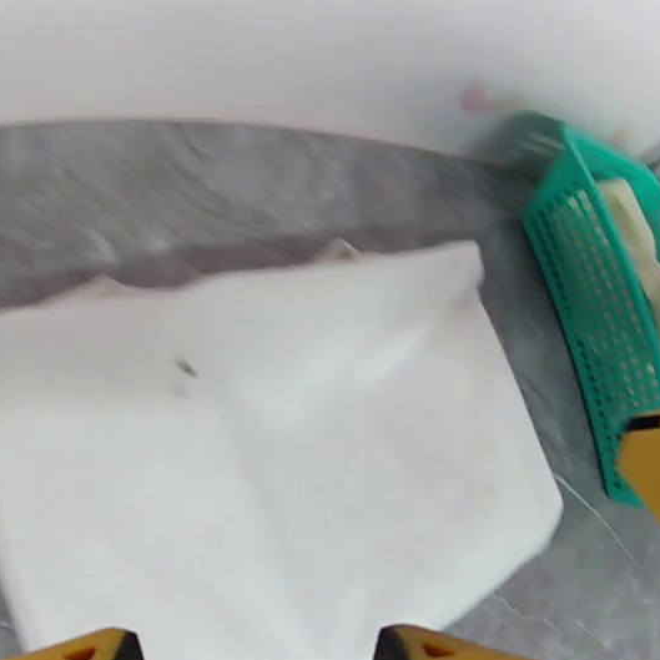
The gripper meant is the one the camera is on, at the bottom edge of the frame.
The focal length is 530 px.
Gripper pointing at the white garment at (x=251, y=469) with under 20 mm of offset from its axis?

no

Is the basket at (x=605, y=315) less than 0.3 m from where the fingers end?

no

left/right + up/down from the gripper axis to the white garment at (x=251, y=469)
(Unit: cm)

Shift 0.5 cm to the left and 4.9 cm down.

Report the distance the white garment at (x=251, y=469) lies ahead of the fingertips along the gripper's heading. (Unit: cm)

12.7 cm in the pointing direction.

